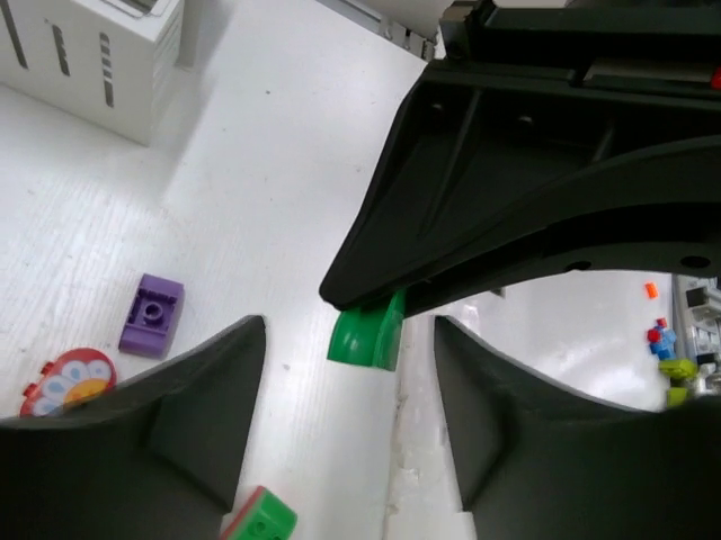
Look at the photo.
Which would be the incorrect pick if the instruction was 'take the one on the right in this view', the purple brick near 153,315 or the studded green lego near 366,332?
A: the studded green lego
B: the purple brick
B
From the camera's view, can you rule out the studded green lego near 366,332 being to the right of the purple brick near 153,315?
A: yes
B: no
B
